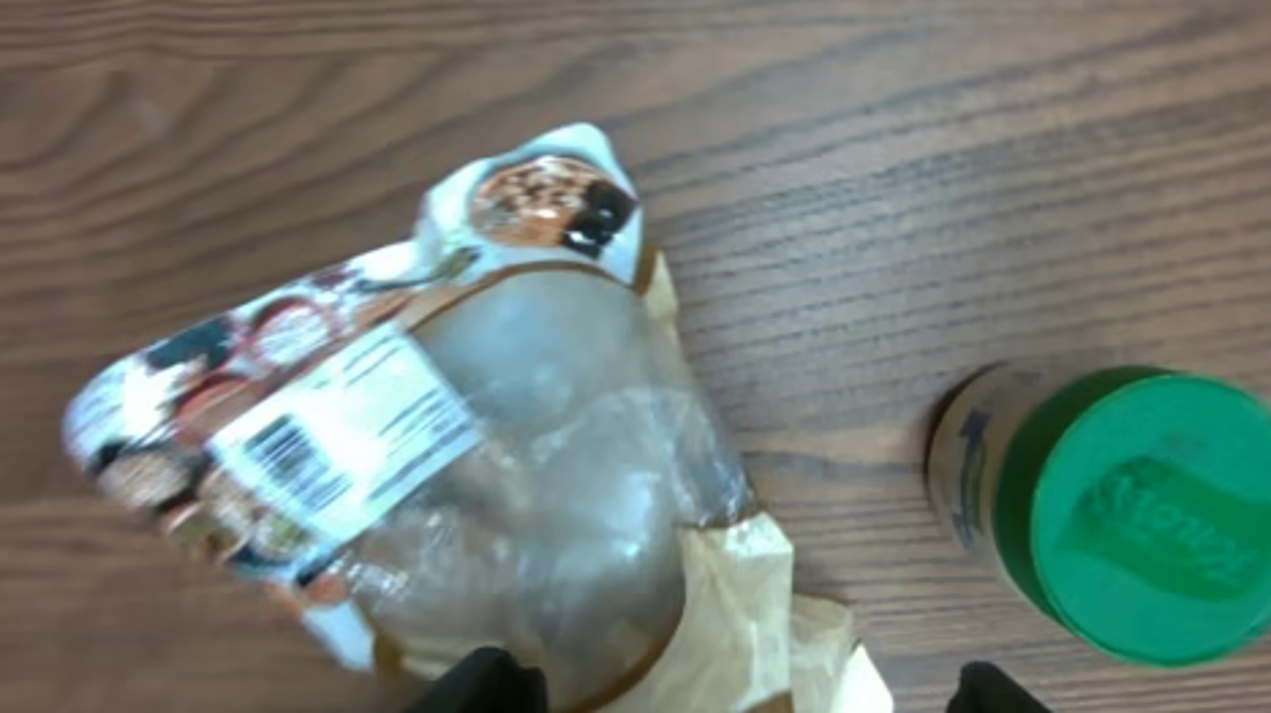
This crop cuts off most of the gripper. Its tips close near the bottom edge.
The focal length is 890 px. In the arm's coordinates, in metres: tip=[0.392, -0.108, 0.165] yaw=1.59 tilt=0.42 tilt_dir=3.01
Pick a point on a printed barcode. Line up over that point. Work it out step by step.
Printed barcode: at (284, 450)
Spot straight below the gripper: (699, 494)
Offset right in the picture ≈ -0.100 m
Offset up in the picture ≈ 0.013 m
Picture right, in the arm's axes = (cos(yaw), sin(yaw)) = (cos(1.59), sin(1.59)) = (-0.019, 1.000)
Picture up, in the arm's axes = (-sin(yaw), cos(yaw)) = (-1.000, -0.019)
Move = offset right × picture right + offset up × picture up = -0.100 × (-0.019, 1.000) + 0.013 × (-1.000, -0.019) = (-0.011, -0.100) m
New position = tip + move = (0.392, -0.108) + (-0.011, -0.100) = (0.381, -0.208) m
Length of the move = √((-0.011)² + (-0.100)²) = 0.101 m
Lined up before moving (within 0.02 m)? 0.101 ≥ 0.02, so no
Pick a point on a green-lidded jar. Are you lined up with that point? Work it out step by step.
Green-lidded jar: at (1119, 480)
Spot straight below the gripper: (699, 494)
Offset right in the picture ≈ 0.090 m
Offset up in the picture ≈ 0.011 m
Picture right, in the arm's axes = (cos(yaw), sin(yaw)) = (cos(1.59), sin(1.59)) = (-0.019, 1.000)
Picture up, in the arm's axes = (-sin(yaw), cos(yaw)) = (-1.000, -0.019)
Move = offset right × picture right + offset up × picture up = 0.090 × (-0.019, 1.000) + 0.011 × (-1.000, -0.019) = (-0.013, 0.090) m
New position = tip + move = (0.392, -0.108) + (-0.013, 0.090) = (0.379, -0.018) m
Length of the move = √((-0.013)² + 0.090²) = 0.091 m
Lined up (within 0.02 m)? 0.091 ≥ 0.02, so no
